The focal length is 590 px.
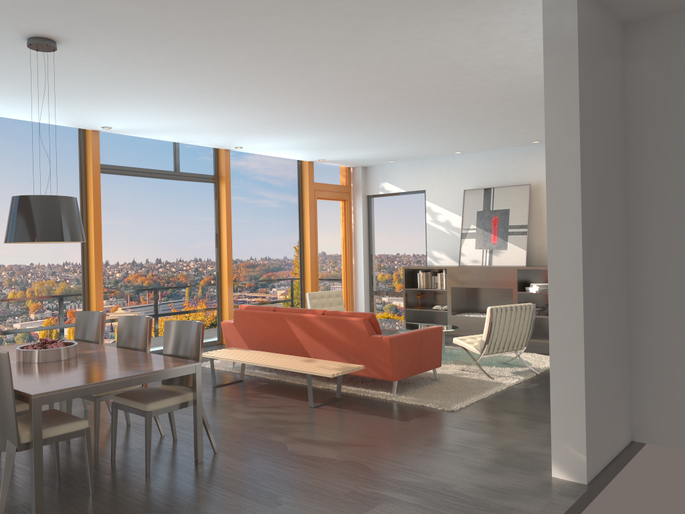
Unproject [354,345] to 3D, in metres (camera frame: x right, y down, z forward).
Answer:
(0.12, 0.95, 6.07)

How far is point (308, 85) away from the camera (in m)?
5.93

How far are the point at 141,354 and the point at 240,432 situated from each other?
1.04 meters

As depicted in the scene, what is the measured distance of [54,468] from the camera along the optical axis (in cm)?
418

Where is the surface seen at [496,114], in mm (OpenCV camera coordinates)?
(1920, -1722, 7420)

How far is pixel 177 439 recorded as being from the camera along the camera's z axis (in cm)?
477

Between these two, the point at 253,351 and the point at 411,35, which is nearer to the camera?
the point at 411,35

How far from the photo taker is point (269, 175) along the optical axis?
1055 cm

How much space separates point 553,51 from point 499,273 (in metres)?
6.00

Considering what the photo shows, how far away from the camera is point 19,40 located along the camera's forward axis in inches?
178

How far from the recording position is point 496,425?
496 centimetres

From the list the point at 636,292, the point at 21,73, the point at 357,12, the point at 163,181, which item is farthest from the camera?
the point at 163,181

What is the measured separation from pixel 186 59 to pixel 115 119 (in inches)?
104

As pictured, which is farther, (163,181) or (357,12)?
(163,181)

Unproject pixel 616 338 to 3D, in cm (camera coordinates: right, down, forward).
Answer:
(195, 62, 423)

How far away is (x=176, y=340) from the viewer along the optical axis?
15.3 ft

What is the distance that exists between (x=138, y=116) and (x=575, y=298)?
5.51m

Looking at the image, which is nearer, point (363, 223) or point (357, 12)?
point (357, 12)

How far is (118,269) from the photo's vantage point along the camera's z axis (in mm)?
8316

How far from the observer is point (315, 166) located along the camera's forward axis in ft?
37.2

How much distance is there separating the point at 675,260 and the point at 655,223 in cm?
30

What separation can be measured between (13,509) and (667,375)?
14.6 feet

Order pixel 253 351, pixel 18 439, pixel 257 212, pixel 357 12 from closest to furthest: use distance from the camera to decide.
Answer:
pixel 18 439, pixel 357 12, pixel 253 351, pixel 257 212
